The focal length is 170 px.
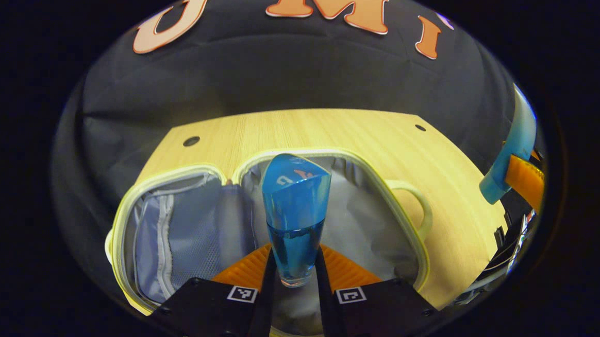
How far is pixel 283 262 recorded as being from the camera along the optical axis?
0.347ft

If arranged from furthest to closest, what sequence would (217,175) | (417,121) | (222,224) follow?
1. (417,121)
2. (217,175)
3. (222,224)

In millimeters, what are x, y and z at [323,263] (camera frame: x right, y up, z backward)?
(18, -78, -101)

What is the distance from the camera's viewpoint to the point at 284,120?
54.9cm

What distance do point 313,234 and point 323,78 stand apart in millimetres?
548

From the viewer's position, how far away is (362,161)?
0.912 feet

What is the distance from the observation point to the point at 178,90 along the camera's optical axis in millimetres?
375

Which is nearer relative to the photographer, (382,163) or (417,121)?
(382,163)

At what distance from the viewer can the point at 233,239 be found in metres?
0.163

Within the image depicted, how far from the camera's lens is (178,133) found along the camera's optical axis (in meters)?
0.493

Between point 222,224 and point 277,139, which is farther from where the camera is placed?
point 277,139

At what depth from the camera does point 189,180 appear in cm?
25.8

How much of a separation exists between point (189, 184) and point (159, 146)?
37.7 centimetres

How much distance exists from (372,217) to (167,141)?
0.676m

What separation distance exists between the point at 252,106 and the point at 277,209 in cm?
54.2

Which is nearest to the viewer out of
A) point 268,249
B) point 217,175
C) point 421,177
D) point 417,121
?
point 268,249

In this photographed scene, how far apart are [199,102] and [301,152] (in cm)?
44.3

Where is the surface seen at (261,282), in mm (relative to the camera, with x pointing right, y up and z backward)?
(-23, -76, -74)

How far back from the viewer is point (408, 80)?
482 mm

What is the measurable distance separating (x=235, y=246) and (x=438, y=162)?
612 millimetres

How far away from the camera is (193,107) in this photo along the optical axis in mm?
457

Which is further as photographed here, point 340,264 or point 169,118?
point 169,118

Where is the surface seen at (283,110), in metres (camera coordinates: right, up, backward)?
(-0.064, 0.257, -0.607)
